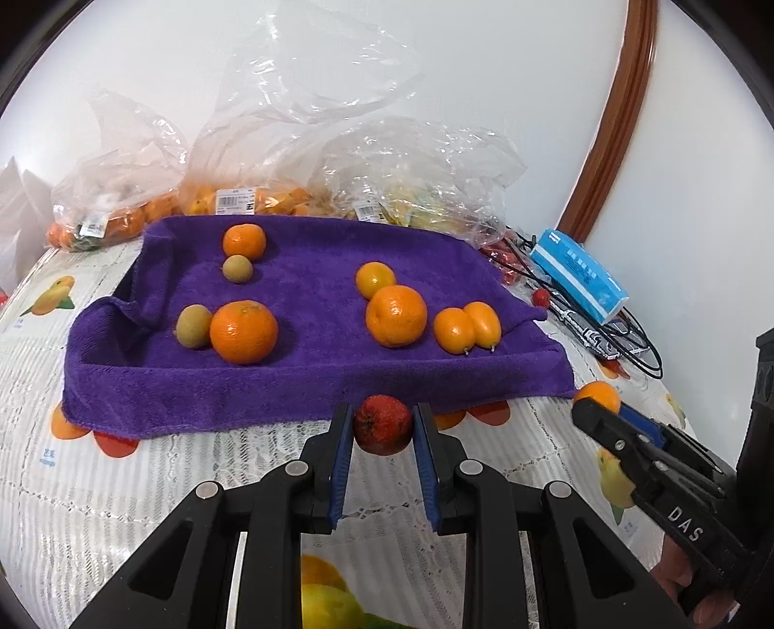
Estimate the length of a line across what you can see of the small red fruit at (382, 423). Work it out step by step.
True span ≈ 2.4 cm
Opposite edges: (380, 456), (385, 395)
Span in the image = √((385 - 380)² + (456 - 395)²) = 61 px
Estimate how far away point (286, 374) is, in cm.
13.4
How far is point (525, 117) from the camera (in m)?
0.385
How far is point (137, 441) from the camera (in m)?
0.114
